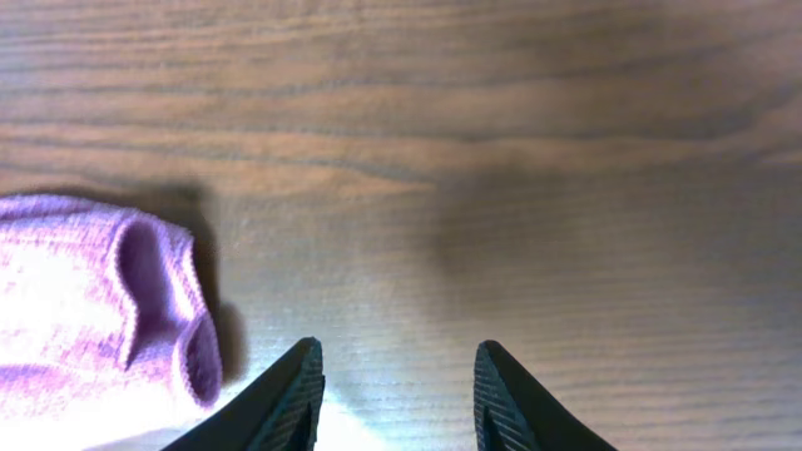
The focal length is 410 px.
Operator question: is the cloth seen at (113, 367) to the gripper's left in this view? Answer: yes
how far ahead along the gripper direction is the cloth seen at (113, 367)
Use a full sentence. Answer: The cloth seen at (113, 367) lies ahead of the gripper tips, along the gripper axis, by 1.8 in.
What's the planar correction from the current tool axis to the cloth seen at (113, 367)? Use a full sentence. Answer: The alignment correction needed for the cloth seen at (113, 367) in the gripper frame is 4.3 in left and 1.8 in down.
